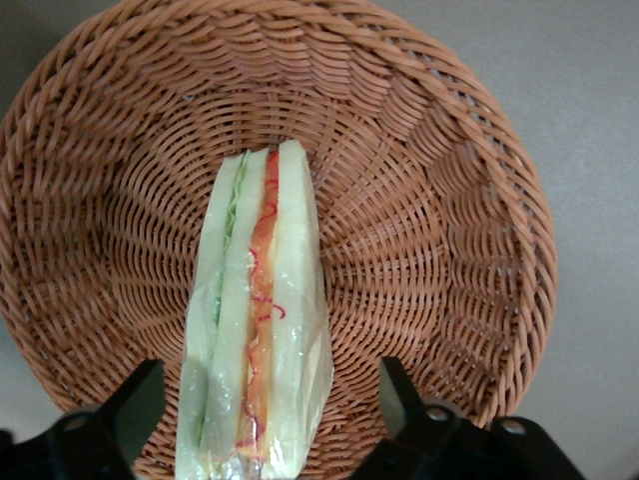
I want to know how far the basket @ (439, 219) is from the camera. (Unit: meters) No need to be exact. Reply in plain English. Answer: From where the picture was taken, the basket @ (439, 219) is about 0.22 m away.
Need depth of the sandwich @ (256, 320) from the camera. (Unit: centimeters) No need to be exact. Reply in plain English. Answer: The camera is separated from the sandwich @ (256, 320) by 15 cm.
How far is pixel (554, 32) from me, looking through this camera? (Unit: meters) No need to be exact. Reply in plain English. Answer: In camera coordinates, pixel (554, 32) has a depth of 0.20 m.
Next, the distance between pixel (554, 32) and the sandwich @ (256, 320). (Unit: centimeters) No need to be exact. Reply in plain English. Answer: Pixel (554, 32) and the sandwich @ (256, 320) sit about 20 cm from each other.
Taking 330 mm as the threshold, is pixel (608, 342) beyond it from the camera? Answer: No
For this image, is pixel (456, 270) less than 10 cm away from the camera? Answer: No
